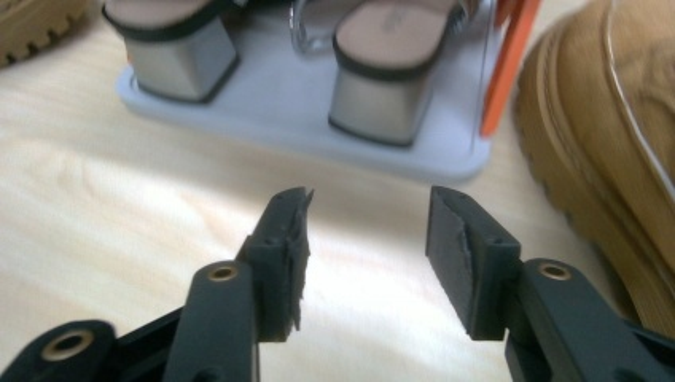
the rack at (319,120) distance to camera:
20.2 centimetres
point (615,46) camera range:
14.8 centimetres
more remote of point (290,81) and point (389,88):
point (290,81)
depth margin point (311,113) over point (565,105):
3.5 centimetres
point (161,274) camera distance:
17.0 centimetres
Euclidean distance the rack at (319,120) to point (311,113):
0.7 centimetres
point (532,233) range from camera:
17.4 centimetres
